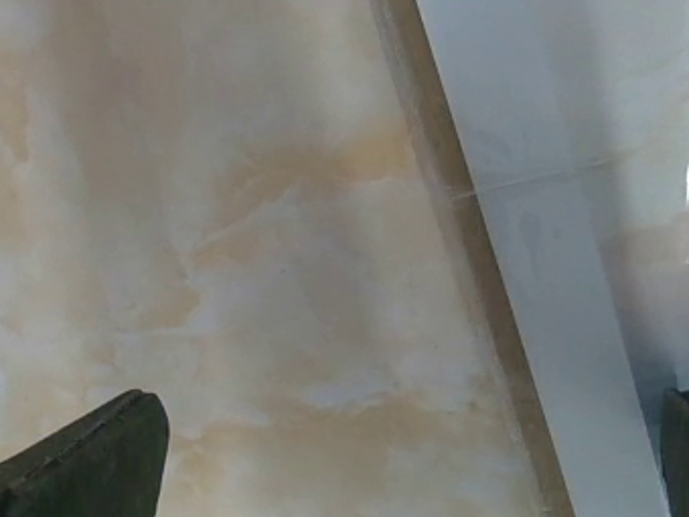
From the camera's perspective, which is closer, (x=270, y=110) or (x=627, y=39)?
(x=627, y=39)

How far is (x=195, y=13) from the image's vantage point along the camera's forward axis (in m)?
0.16

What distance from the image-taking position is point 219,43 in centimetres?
15.8

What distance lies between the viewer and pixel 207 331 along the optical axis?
0.17m

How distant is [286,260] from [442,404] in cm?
4.0

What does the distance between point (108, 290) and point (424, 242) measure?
6.6cm

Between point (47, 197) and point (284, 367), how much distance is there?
57mm

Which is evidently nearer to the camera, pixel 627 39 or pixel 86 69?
pixel 627 39

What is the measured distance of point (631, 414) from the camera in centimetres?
15.2

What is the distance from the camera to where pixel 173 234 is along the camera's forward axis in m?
0.17

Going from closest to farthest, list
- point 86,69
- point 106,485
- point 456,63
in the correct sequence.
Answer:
1. point 106,485
2. point 456,63
3. point 86,69

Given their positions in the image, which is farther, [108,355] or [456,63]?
[108,355]

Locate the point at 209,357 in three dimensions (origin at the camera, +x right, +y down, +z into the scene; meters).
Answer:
(-0.026, 0.020, 0.175)

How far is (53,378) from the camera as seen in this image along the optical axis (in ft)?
0.61

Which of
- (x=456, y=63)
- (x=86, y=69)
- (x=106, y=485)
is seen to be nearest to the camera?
(x=106, y=485)

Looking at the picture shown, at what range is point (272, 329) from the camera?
6.68 inches

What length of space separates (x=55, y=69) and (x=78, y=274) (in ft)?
0.13

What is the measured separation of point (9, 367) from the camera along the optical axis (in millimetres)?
190

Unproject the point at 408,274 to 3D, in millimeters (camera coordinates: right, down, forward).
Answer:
(12, 3, 159)

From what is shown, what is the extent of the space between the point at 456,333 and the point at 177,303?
5.5cm

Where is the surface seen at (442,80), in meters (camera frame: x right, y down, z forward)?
(0.017, -0.030, 0.147)

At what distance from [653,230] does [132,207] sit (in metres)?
0.10

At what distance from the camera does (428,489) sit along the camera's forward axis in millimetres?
169
